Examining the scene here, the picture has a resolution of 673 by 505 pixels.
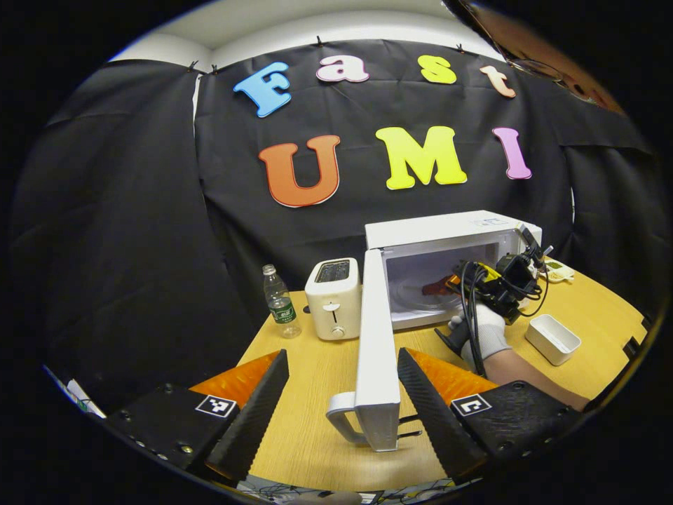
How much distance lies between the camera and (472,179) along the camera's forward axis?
733 mm

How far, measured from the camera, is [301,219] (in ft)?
2.55

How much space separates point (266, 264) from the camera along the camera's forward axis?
81.4cm

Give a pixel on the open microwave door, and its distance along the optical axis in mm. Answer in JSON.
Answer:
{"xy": [376, 337], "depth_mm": 169}

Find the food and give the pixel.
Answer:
(437,286)

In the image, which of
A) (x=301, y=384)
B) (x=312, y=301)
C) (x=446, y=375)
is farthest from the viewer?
(x=312, y=301)

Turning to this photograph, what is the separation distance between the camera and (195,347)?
60.7 centimetres

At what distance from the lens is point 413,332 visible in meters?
0.45

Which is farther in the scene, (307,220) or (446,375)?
(307,220)

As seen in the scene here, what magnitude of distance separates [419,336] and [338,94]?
3.139ft

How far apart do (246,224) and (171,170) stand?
0.37 m

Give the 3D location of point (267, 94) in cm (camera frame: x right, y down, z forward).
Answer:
(-28.7, -71.6, 64.9)

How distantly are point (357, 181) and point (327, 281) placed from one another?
18.48 inches

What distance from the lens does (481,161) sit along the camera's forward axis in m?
0.71

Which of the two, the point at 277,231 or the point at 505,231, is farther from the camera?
the point at 277,231

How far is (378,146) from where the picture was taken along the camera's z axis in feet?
2.40

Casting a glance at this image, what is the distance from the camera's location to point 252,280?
817 mm

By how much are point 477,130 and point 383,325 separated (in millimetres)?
988

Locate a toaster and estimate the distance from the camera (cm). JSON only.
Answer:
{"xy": [334, 298], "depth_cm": 43.2}

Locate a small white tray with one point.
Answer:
(552, 339)

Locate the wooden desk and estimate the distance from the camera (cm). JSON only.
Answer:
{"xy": [315, 379], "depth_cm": 35.9}

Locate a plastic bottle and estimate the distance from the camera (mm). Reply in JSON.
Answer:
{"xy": [280, 301], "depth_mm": 465}

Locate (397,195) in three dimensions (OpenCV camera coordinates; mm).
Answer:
(223, -239, 774)
